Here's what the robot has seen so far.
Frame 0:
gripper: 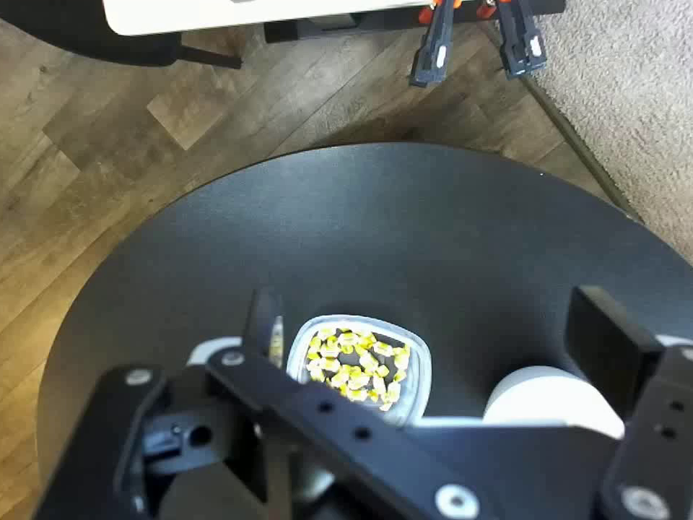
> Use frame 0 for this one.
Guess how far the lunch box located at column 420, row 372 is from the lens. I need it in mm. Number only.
694
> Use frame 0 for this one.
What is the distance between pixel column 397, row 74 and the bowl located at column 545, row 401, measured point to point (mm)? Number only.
980
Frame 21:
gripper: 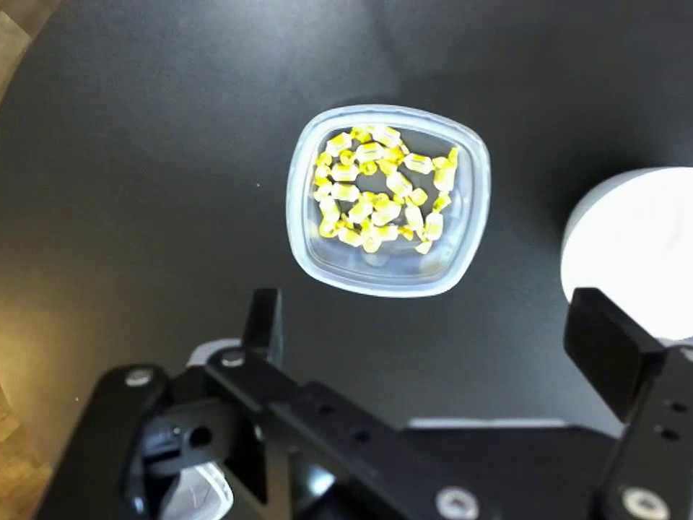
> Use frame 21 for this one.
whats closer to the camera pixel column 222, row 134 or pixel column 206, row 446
pixel column 206, row 446
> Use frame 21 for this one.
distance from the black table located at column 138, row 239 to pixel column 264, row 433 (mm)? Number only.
533
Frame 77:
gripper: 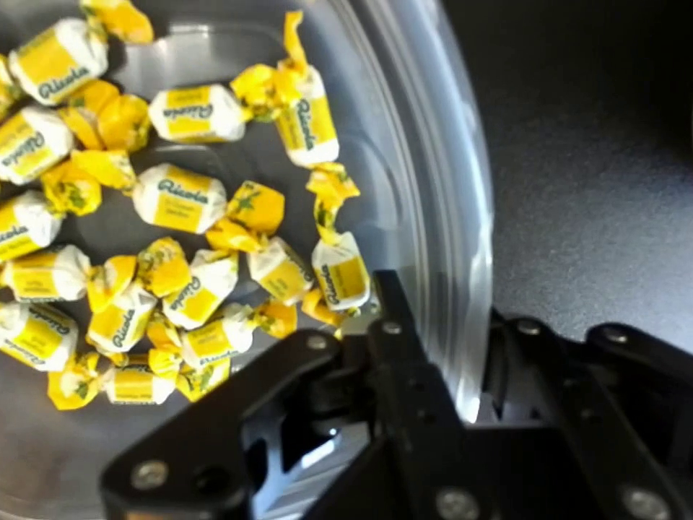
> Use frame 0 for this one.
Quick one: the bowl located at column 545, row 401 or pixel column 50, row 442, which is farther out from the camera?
pixel column 50, row 442
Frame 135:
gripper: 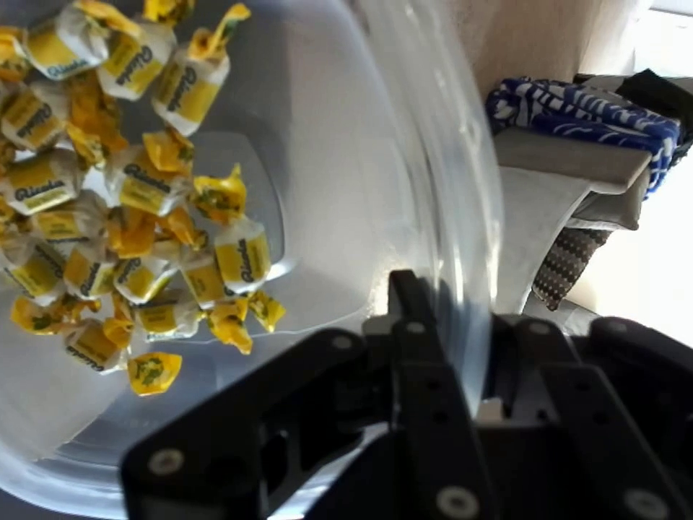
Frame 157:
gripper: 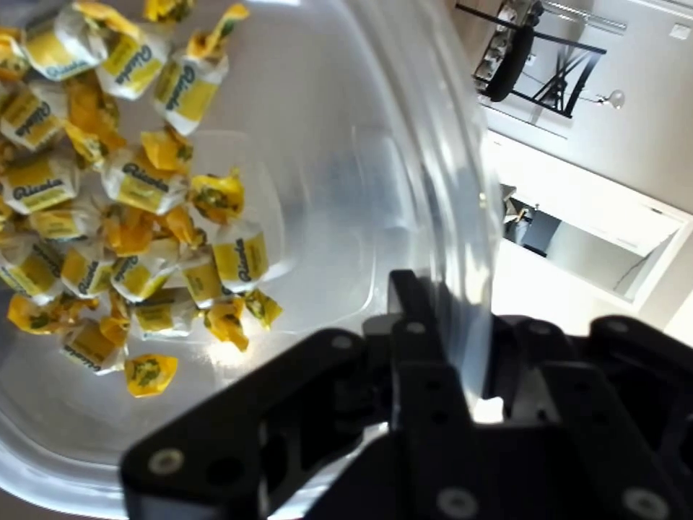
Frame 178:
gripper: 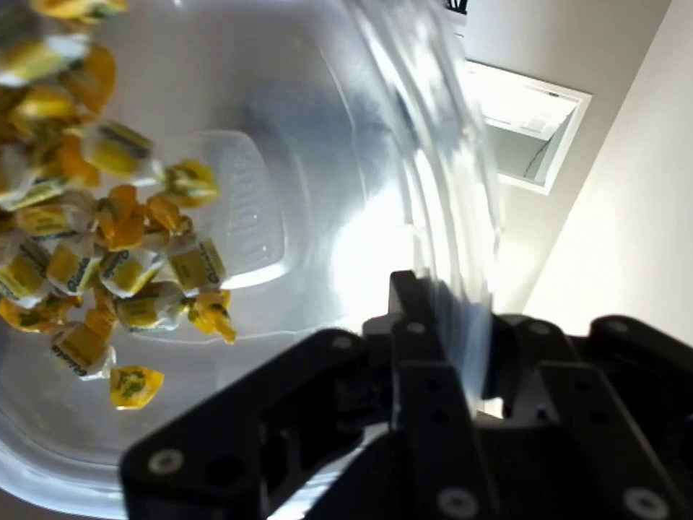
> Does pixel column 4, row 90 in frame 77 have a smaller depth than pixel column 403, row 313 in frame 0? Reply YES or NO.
YES
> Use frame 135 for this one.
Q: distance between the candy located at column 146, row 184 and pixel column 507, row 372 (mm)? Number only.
124
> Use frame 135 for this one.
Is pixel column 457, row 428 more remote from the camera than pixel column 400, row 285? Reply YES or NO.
NO
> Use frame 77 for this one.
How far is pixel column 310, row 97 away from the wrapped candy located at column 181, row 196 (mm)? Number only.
51
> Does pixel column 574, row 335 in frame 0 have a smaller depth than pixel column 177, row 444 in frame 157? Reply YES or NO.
NO
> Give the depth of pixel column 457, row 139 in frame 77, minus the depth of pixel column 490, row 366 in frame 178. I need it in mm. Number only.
29
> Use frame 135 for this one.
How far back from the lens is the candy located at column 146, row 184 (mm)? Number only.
168
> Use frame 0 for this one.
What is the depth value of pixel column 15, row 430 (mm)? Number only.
1926
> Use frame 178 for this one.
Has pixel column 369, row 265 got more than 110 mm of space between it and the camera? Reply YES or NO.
YES
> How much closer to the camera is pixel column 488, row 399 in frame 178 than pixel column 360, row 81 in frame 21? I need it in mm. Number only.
356
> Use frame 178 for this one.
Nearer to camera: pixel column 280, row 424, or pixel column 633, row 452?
pixel column 633, row 452
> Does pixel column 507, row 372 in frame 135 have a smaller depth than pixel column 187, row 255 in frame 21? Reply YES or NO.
YES
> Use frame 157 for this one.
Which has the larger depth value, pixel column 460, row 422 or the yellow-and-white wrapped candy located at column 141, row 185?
yellow-and-white wrapped candy located at column 141, row 185
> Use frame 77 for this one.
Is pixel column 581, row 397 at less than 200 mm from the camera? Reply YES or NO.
YES
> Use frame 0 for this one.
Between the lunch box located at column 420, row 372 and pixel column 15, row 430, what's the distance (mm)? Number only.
1875
